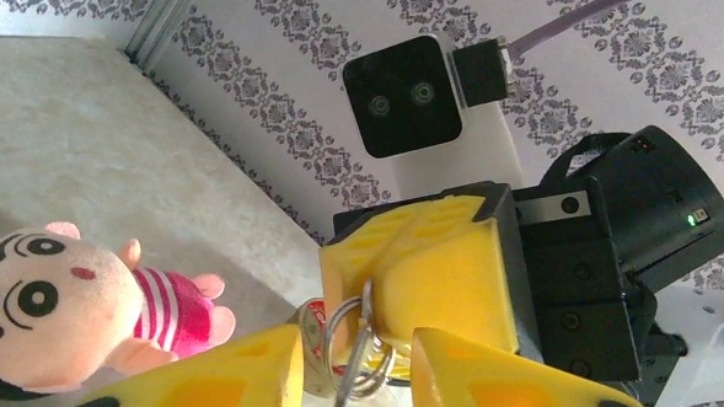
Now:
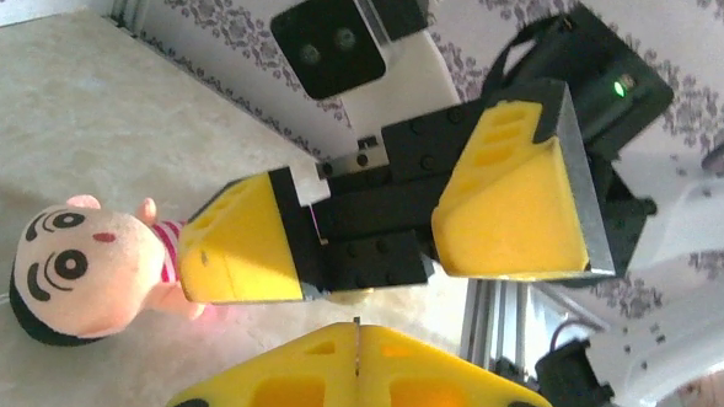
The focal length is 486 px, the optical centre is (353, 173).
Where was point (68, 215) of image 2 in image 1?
[46, 241]
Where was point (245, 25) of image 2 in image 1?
[258, 85]
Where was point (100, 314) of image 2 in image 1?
[56, 363]
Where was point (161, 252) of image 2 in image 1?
[140, 302]
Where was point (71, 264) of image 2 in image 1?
[39, 299]
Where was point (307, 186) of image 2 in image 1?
[295, 258]
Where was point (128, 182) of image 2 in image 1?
[110, 219]
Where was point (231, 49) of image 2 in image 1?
[239, 106]
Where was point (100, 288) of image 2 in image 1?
[65, 332]
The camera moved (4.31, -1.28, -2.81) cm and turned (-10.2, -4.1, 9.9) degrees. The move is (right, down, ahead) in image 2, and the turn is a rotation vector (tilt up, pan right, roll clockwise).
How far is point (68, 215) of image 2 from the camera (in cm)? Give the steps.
In image 1: (46, 241)
Lens distortion: small
With the camera's turn undone = (46, 241) rotated by (10.2, 4.1, -9.9) degrees = (105, 199)
Parallax in x = 105 - 68 = 37 px
Pixels from centre = 105 - 353 = -248 px
Depth = (focal length × move right - pixels from centre × move ahead) / parallax = (486 × 4.31 - (-248) × (-2.81)) / 37 = (2094.66 - 696.88) / 37 = 1397.78 / 37 = 37.8 cm
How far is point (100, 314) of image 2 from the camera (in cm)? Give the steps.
In image 1: (56, 363)
Lens distortion: small
With the camera's turn undone = (56, 363) rotated by (10.2, 4.1, -9.9) degrees = (143, 304)
Parallax in x = 143 - 100 = 43 px
Pixels from centre = 143 - 353 = -210 px
Depth = (focal length × move right - pixels from centre × move ahead) / parallax = (486 × 4.31 - (-210) × (-2.81)) / 43 = (2094.66 - 590.1) / 43 = 1504.56 / 43 = 35.0 cm
